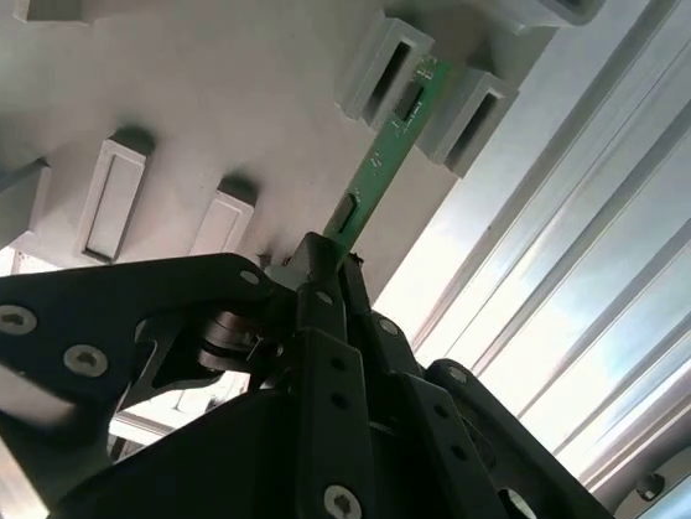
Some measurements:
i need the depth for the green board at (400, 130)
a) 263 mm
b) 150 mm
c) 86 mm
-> b) 150 mm
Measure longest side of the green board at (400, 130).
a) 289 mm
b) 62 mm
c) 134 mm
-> b) 62 mm
